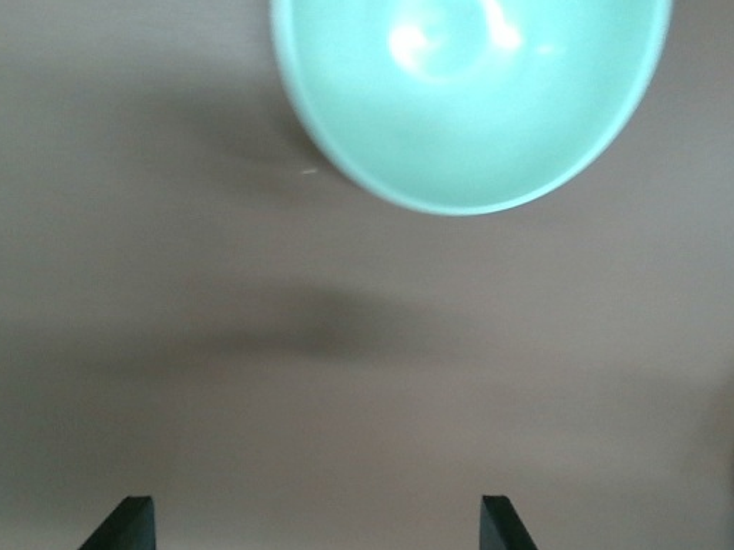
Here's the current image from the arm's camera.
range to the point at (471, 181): 0.228 meters.
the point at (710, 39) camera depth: 0.260 meters.
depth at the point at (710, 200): 0.290 meters.
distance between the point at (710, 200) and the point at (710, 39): 0.078 meters.
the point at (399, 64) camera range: 0.230 meters.
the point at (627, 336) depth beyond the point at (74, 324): 0.055 meters.
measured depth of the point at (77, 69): 0.222 meters.
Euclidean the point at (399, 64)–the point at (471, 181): 0.056 meters.
